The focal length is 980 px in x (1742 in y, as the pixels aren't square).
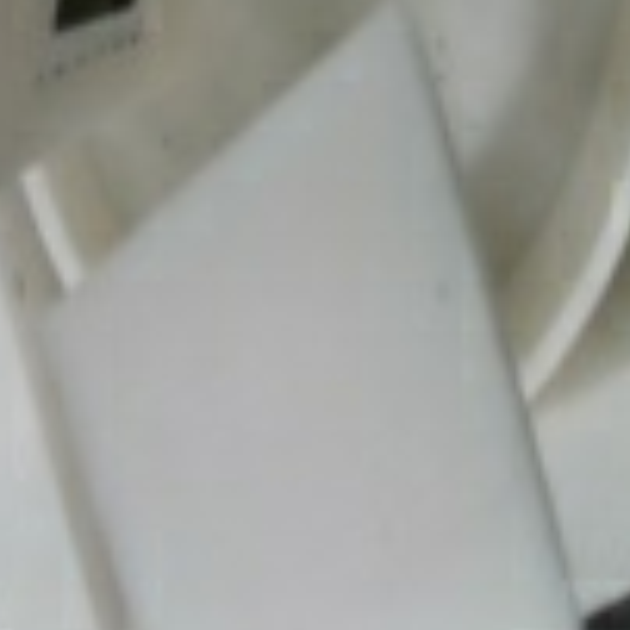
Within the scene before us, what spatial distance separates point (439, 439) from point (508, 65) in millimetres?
87

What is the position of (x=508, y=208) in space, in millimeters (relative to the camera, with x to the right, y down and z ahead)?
(32, -10, 165)

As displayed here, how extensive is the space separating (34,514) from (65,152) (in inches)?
1.30

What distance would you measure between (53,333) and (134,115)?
8.8 centimetres

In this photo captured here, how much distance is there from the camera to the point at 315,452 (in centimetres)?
8.4

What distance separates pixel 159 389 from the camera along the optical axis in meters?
0.083

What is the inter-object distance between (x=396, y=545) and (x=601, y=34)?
91mm

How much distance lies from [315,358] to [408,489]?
10 mm

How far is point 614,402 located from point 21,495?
0.092 meters

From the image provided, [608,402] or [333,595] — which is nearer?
[333,595]

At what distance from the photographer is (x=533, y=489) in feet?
0.279

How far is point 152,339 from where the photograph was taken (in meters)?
0.082

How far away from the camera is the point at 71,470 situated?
162 millimetres

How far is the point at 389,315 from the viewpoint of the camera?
0.267 ft

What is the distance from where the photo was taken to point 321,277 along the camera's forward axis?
0.265 feet

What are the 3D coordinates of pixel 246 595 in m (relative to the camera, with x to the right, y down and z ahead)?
(-0.006, 0.014, 0.086)

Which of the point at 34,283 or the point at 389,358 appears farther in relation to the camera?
the point at 34,283

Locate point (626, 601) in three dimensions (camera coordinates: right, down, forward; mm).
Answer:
(58, 30, 192)

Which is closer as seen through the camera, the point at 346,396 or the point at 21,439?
the point at 346,396

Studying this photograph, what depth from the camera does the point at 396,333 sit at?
0.082 meters

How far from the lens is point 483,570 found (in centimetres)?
8.6
